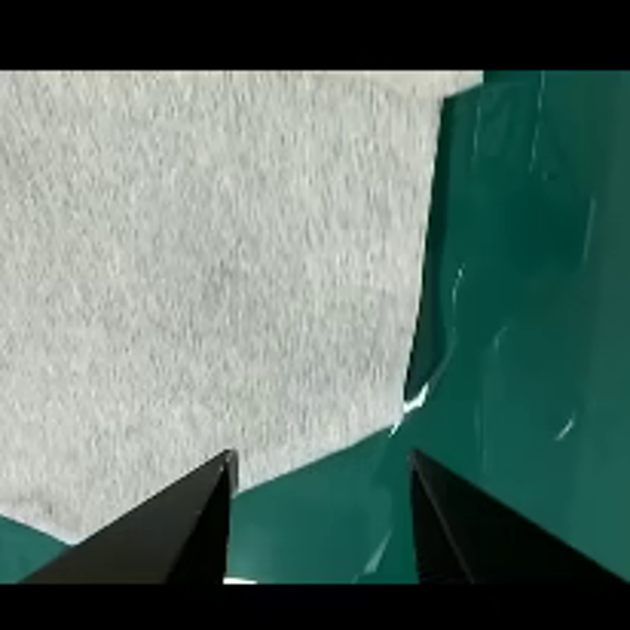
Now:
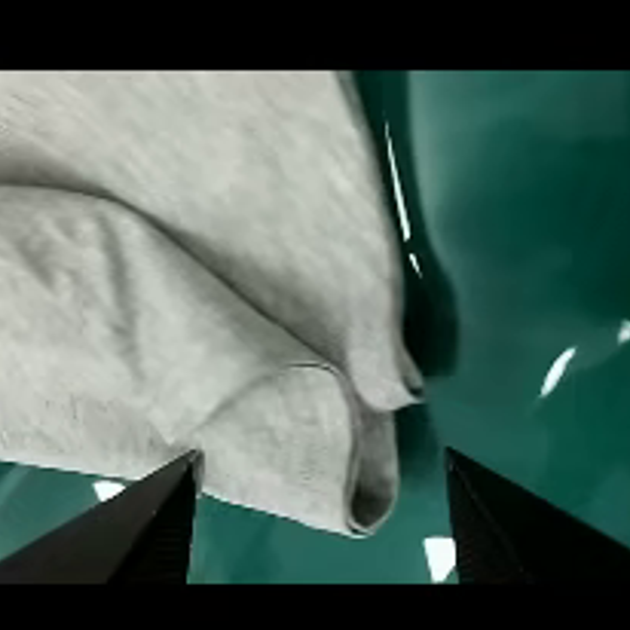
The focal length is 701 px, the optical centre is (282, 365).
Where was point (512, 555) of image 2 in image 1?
on the gripper
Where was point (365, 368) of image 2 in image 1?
moved
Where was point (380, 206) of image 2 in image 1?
moved
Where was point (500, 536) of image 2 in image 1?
on the gripper
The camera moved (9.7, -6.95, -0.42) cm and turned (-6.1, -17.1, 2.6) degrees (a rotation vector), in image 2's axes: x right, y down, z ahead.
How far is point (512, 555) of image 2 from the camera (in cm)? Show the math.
Same point in image 1: it moves with the camera, so can't triangulate
Estimated depth ≈ 12.1 cm
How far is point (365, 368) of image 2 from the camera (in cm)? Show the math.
Same point in image 1: it moved, so can't triangulate
Estimated depth ≈ 23.0 cm
